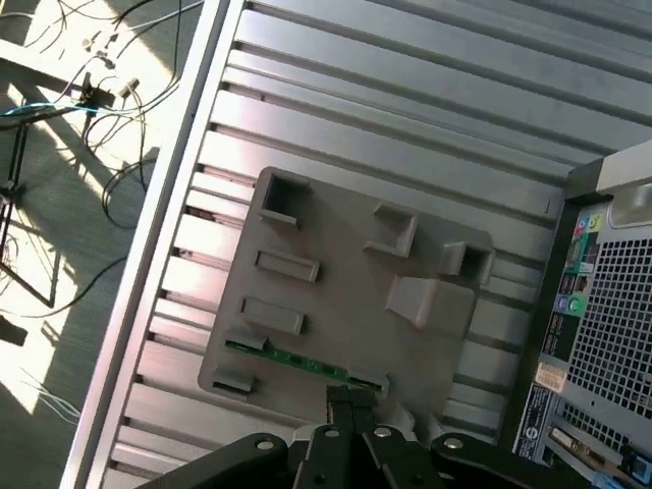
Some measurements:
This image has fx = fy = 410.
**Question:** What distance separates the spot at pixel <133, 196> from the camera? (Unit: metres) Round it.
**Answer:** Approximately 1.20 metres

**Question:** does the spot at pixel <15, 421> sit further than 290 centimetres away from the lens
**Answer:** No

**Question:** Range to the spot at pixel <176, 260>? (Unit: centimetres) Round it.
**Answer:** Approximately 36 centimetres

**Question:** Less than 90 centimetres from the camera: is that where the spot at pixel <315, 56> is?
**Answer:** Yes

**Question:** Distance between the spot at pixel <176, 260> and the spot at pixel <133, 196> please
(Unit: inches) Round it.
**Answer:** Approximately 38 inches

